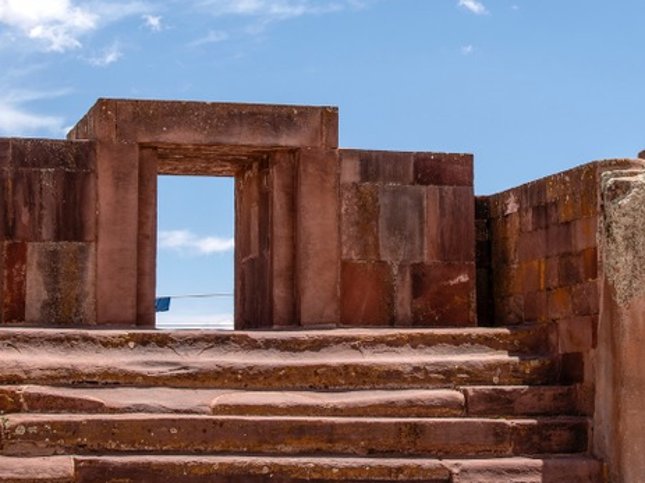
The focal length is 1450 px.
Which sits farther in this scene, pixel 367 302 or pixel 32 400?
pixel 367 302

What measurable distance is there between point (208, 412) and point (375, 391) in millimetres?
1443

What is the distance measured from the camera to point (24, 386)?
10.6 metres

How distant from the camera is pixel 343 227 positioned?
13.7 meters

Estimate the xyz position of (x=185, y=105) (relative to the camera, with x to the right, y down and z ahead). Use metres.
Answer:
(-1.25, -1.25, 13.29)

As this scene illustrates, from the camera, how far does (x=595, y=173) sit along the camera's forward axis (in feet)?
38.9

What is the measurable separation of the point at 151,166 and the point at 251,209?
55.0 inches

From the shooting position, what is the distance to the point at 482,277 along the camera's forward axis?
14.3 meters

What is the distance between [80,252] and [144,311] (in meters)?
0.80

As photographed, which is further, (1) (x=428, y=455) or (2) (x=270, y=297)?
(2) (x=270, y=297)

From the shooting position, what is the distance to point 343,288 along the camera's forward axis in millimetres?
13646

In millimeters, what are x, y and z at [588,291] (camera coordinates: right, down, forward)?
(2125, 401, 11535)

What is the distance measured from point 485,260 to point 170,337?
13.3 feet

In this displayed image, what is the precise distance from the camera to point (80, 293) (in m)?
13.0

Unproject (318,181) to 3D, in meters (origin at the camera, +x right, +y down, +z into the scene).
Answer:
(-0.04, -0.56, 13.59)

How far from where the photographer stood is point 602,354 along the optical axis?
10948 mm

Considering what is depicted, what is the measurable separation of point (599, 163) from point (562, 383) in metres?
1.83

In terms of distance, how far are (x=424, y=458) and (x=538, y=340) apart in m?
2.19

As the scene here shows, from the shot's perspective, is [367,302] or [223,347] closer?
[223,347]

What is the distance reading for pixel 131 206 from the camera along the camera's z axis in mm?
13205

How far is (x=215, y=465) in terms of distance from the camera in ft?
32.7
